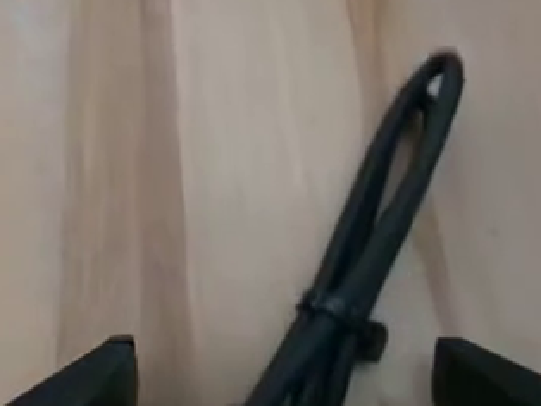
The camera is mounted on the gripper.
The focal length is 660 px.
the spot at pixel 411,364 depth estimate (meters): 0.109
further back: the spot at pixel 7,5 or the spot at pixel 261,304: spot at pixel 7,5
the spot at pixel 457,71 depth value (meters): 0.124
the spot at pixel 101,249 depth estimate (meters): 0.114
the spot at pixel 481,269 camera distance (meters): 0.116
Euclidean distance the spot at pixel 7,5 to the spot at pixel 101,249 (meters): 0.058
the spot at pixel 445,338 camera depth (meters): 0.107
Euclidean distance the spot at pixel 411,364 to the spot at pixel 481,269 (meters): 0.021
